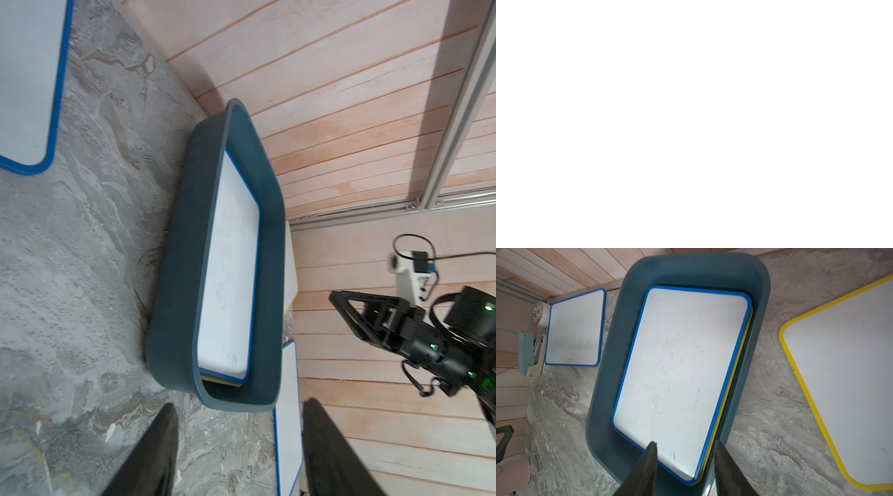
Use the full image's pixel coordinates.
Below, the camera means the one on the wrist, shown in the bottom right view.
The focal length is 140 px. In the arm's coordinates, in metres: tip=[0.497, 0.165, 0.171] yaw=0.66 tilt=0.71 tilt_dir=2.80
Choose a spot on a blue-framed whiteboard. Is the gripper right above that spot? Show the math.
Blue-framed whiteboard: pixel (678, 366)
Where the gripper would land: (722, 415)
Offset right in the picture ≈ -0.076 m
Offset up in the picture ≈ 0.074 m
Picture right, in the arm's axes = (cos(yaw), sin(yaw)) = (cos(0.66), sin(0.66)) = (0.790, 0.613)
Picture up, in the arm's axes = (-sin(yaw), cos(yaw)) = (-0.613, 0.790)
Move = offset right · picture right + offset up · picture up = -0.076 · (0.790, 0.613) + 0.074 · (-0.613, 0.790) = (-0.105, 0.012) m
New position = tip + move = (0.497, 0.165) + (-0.105, 0.012) = (0.392, 0.177) m
Distance to move = √((-0.105)² + 0.012²) = 0.106 m
Lined up (within 0.02 m)? 0.106 ≥ 0.02, so no
